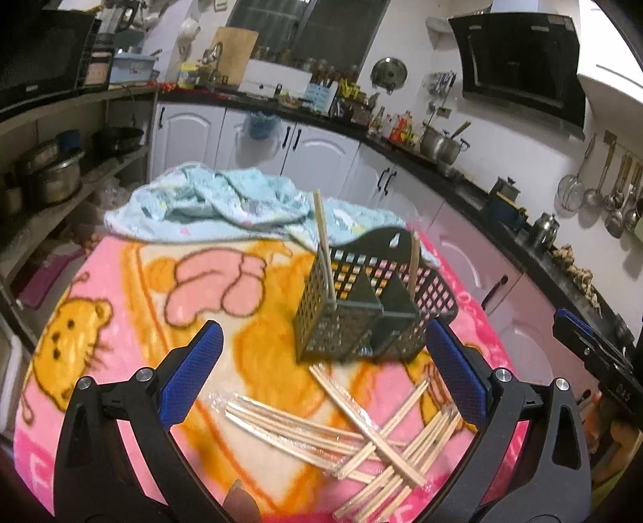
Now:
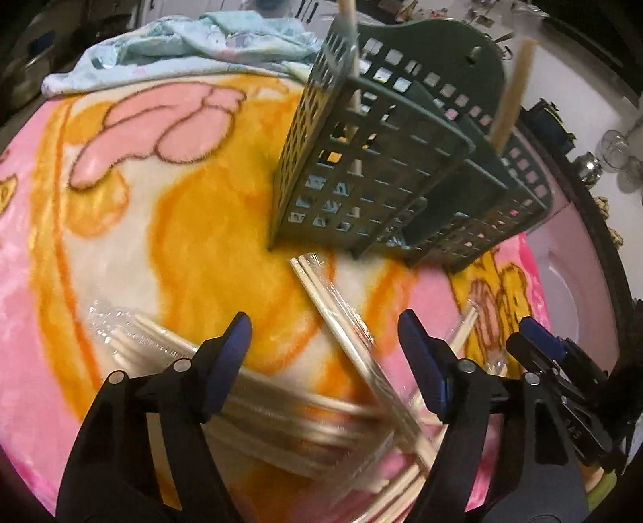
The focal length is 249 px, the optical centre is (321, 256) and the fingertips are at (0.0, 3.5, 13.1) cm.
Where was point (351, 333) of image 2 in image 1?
[344, 400]
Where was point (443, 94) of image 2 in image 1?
[381, 267]
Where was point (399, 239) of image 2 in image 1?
[368, 348]
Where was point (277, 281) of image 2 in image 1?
[303, 377]
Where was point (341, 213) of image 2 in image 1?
[331, 344]
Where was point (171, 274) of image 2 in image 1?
[250, 376]
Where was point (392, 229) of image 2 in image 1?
[359, 346]
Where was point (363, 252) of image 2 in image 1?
[346, 360]
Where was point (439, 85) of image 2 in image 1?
[378, 262]
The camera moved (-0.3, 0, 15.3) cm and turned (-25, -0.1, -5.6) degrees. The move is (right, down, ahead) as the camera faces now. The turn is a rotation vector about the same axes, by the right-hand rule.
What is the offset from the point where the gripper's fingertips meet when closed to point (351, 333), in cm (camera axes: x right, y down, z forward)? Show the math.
Match in image 1: (344, 400)
Lens distortion: too large to triangulate
Estimated depth ≈ 12.6 cm
Right of the camera ≈ 1.6 cm
Down from the camera ≈ 4.1 cm
Offset = (right, down, depth) − fingertips = (1.6, 4.1, 12.6) − (0.0, 3.5, 13.1) = (1.6, 0.6, -0.5) cm
Would closing now pinch that exact spot? yes
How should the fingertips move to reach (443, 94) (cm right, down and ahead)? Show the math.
Match in image 1: (381, 267)
Lens distortion: too large to triangulate
Estimated depth ≈ 12.4 cm
Right of the camera ≈ 8.1 cm
Down from the camera ≈ -10.7 cm
Offset = (right, down, depth) − fingertips = (8.1, -10.7, 12.4) − (0.0, 3.5, 13.1) = (8.1, -14.2, -0.7) cm
Would closing now pinch that exact spot? no
